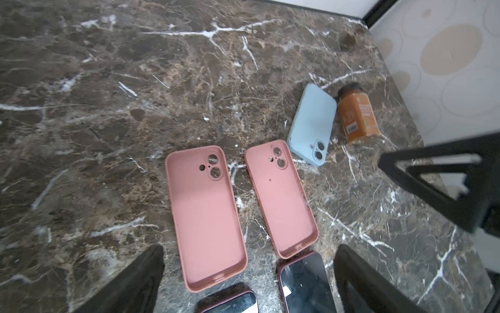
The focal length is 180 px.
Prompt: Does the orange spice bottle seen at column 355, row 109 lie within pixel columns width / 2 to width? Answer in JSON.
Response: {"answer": "yes"}

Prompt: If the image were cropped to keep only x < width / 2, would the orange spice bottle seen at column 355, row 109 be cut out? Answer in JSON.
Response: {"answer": "yes"}

